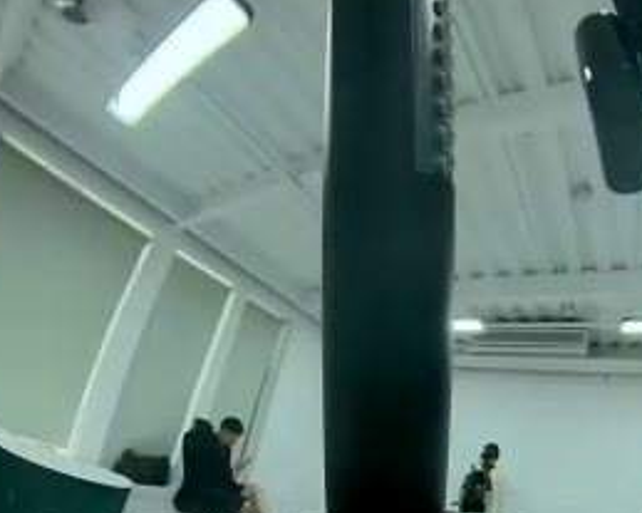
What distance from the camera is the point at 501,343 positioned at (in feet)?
11.737

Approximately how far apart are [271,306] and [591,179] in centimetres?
337.1

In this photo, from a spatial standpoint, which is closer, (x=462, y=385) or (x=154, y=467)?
(x=154, y=467)

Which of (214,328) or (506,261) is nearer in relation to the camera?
(506,261)

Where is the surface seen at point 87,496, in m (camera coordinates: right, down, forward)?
(-1.587, 1.494, 1.953)

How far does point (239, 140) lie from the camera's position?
103.72 inches

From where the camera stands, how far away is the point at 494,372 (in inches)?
155.85

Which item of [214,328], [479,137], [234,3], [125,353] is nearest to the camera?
[234,3]

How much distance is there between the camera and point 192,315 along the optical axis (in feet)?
11.878

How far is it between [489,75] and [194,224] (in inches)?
104.29

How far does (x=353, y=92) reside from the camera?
8.8cm

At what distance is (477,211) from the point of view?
2530 mm

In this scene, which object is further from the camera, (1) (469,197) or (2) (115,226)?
(2) (115,226)

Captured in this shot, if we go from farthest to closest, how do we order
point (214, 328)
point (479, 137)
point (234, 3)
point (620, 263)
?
point (214, 328)
point (620, 263)
point (479, 137)
point (234, 3)

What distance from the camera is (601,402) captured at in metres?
3.080

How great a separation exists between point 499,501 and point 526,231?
290.3cm

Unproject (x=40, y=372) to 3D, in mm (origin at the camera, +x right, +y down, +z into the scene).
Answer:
(-2237, 823, 2534)

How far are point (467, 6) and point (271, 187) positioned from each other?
1.678 meters

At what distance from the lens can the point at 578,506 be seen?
2657 mm

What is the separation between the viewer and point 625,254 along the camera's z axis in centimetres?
227.6

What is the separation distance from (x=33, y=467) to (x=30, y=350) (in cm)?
106.8

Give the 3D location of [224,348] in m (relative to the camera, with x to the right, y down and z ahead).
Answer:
(-1.009, 0.923, 3.738)

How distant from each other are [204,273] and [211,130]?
1665 mm
